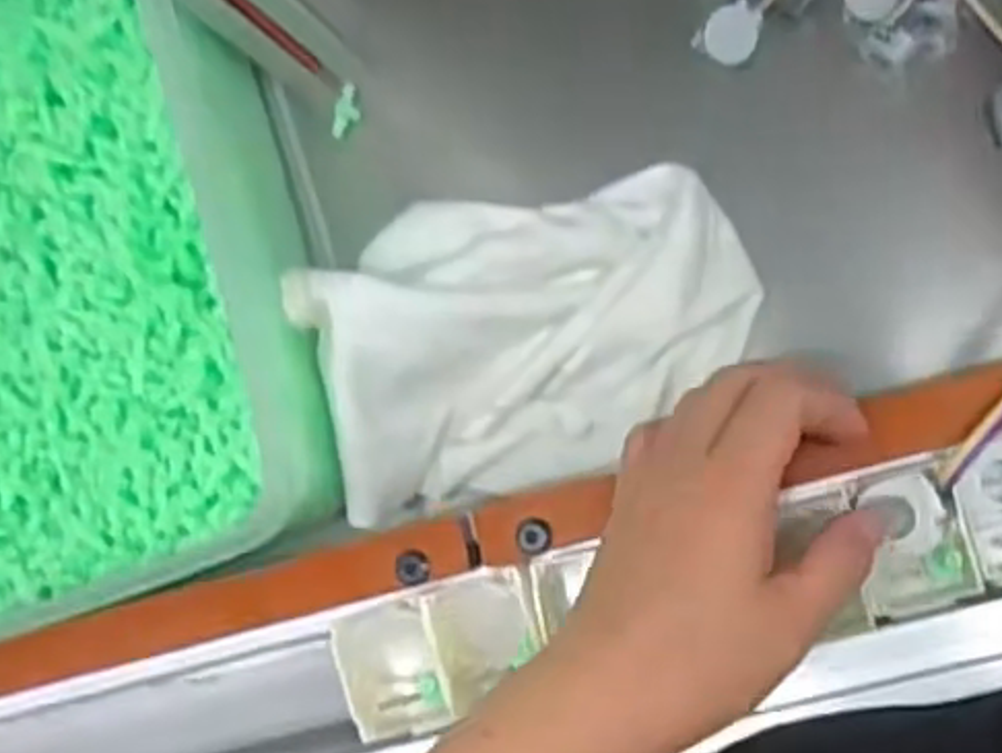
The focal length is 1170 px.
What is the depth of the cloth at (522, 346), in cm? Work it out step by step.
Opposite edges: (325, 391), (761, 282)
Physical span ≈ 19.6 cm
Apparent span = √((761 - 325)² + (391 - 282)²) = 449 px
Depth = focal length · physical span / apparent span = 1170 · 19.6 / 449 = 51.1 cm
